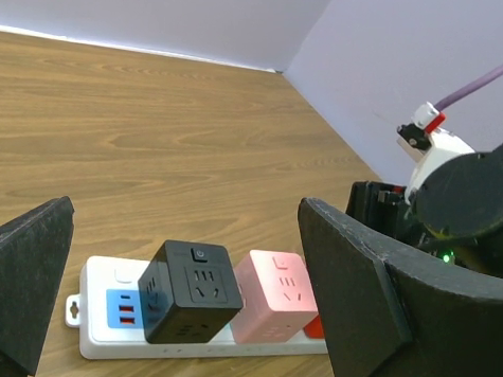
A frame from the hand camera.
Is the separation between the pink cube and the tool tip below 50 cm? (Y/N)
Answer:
Y
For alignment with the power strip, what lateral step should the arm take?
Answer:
7 cm to the left
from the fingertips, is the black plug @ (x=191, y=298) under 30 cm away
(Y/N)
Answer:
Y
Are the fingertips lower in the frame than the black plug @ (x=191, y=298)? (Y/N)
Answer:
N
